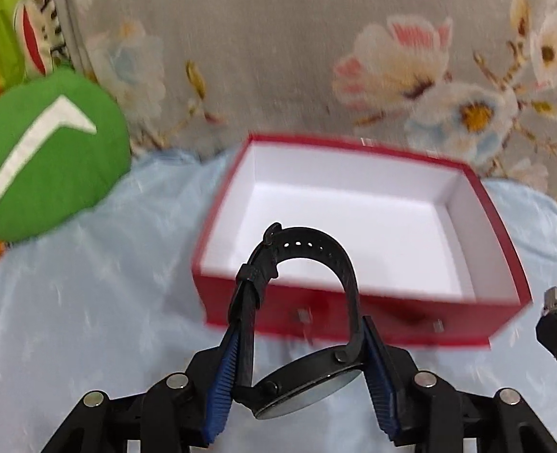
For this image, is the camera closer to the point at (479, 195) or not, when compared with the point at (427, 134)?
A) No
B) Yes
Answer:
B) Yes
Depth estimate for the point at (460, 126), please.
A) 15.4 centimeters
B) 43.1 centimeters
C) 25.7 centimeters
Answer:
B) 43.1 centimeters
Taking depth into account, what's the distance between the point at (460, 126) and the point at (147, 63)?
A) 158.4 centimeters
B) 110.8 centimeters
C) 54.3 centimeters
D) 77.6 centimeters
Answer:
C) 54.3 centimeters
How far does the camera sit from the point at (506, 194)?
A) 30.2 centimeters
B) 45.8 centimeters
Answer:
B) 45.8 centimeters
